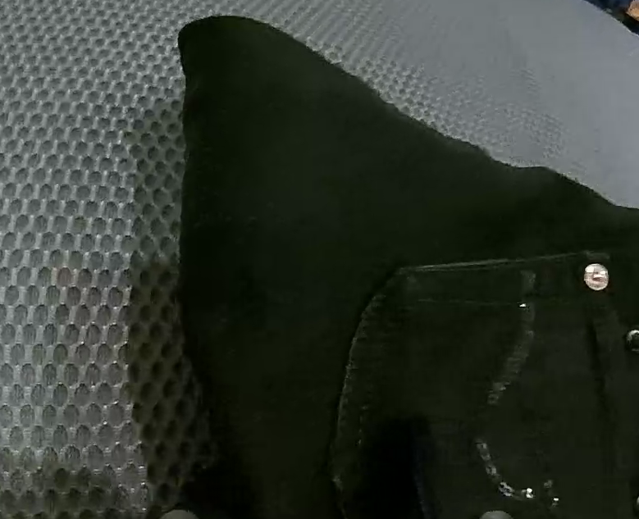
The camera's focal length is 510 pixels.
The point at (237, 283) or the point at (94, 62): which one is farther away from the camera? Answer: point at (94, 62)
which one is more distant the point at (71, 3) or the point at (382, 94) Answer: point at (382, 94)
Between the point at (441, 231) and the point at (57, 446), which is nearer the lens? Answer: point at (57, 446)
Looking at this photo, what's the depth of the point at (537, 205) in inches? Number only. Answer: 5.7
